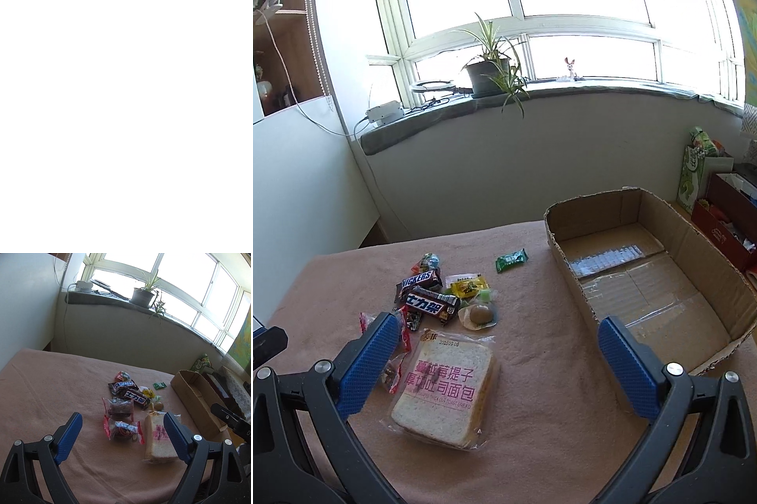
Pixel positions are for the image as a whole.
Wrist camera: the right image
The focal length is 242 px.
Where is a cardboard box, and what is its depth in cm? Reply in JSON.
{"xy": [703, 251], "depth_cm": 20.5}
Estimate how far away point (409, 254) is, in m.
0.400
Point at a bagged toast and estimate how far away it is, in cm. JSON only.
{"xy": [448, 393], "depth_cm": 17.5}
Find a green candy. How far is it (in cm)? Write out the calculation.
Pixel: (511, 259)
Edges: (496, 266), (526, 254)
Size in the image = √((526 - 496)² + (266 - 254)²) = 32 px
Actual size ≈ 4.6 cm
Depth = focal length · actual size / size in the image = 242 · 4.6 / 32 = 34.8 cm
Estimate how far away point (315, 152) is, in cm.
52.1
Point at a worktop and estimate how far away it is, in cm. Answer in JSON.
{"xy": [534, 393], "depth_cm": 19.2}
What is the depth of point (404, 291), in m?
0.313
